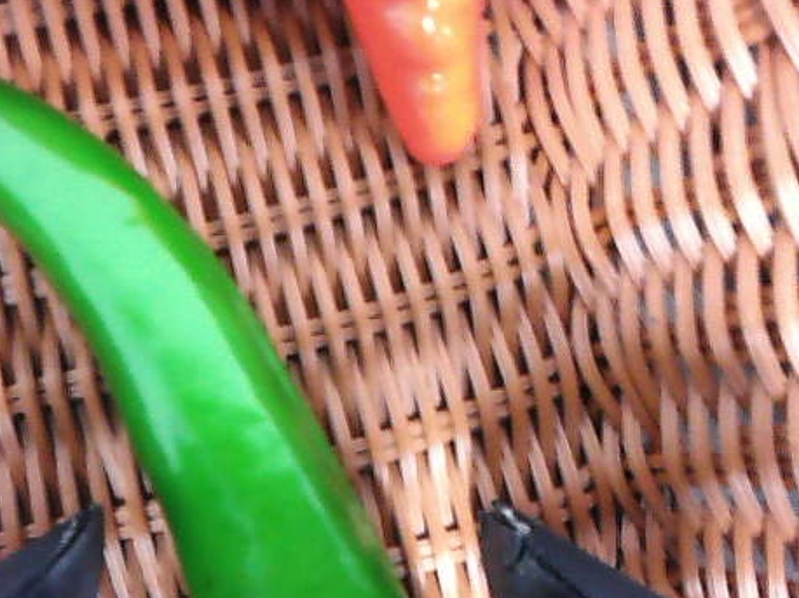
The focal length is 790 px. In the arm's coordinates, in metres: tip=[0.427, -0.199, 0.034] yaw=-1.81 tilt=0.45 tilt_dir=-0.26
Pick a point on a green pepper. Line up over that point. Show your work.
Green pepper: at (196, 405)
Where the gripper would land: (295, 530)
Error right in the picture ≈ -0.014 m
Error up in the picture ≈ 0.020 m
Picture right, in the arm's axes = (cos(yaw), sin(yaw)) = (cos(-1.81), sin(-1.81)) = (-0.237, -0.972)
Picture up, in the arm's axes = (-sin(yaw), cos(yaw)) = (0.972, -0.237)
Move = error right · picture right + error up · picture up = -0.014 · (-0.237, -0.972) + 0.020 · (0.972, -0.237) = (0.023, 0.009) m
Target = tip + move = (0.427, -0.199) + (0.023, 0.009) = (0.450, -0.190) m
Length of the move = √(0.023² + 0.009²) = 0.025 m
Lined up before the move (within 0.02 m)? 0.025 ≥ 0.02, so no
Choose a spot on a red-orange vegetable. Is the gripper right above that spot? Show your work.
Red-orange vegetable: at (423, 39)
Where the gripper would land: (295, 530)
Error right in the picture ≈ 0.021 m
Error up in the picture ≈ 0.078 m
Picture right, in the arm's axes = (cos(yaw), sin(yaw)) = (cos(-1.81), sin(-1.81)) = (-0.237, -0.972)
Picture up, in the arm's axes = (-sin(yaw), cos(yaw)) = (0.972, -0.237)
Move = error right · picture right + error up · picture up = 0.021 · (-0.237, -0.972) + 0.078 · (0.972, -0.237) = (0.071, -0.039) m
Target = tip + move = (0.427, -0.199) + (0.071, -0.039) = (0.498, -0.238) m
Length of the move = √(0.071² + (-0.039)²) = 0.081 m
Lined up (within 0.02 m)? 0.081 ≥ 0.02, so no
